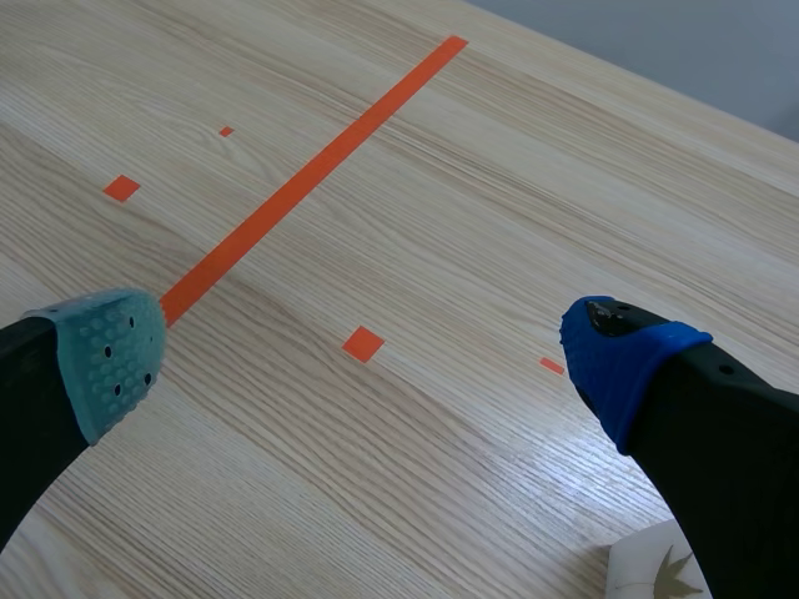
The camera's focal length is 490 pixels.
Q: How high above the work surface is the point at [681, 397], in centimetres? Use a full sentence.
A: Measured up from the work surface, the point at [681, 397] is at 21.2 centimetres.
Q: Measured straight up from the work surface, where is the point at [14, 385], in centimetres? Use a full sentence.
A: Relative to the work surface, the height of the point at [14, 385] is 20.3 centimetres.
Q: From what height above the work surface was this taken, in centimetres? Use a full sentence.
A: The lens's height over the work surface is 28.4 centimetres.
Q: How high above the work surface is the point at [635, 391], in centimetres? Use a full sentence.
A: Measured up from the work surface, the point at [635, 391] is at 20.3 centimetres.
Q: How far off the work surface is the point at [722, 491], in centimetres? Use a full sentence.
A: The point at [722, 491] is 21.2 centimetres above the work surface.
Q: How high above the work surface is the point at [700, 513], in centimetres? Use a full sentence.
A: Relative to the work surface, the height of the point at [700, 513] is 20.5 centimetres.
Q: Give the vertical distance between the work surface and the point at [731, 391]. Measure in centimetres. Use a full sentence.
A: Relative to the work surface, the height of the point at [731, 391] is 22.1 centimetres.
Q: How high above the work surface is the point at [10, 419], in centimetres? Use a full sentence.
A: Relative to the work surface, the height of the point at [10, 419] is 20.1 centimetres.
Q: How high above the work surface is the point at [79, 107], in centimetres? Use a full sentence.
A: The point at [79, 107] is 0.0 centimetres above the work surface.
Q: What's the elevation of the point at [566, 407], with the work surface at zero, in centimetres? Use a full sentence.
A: Measured up from the work surface, the point at [566, 407] is at 0.0 centimetres.
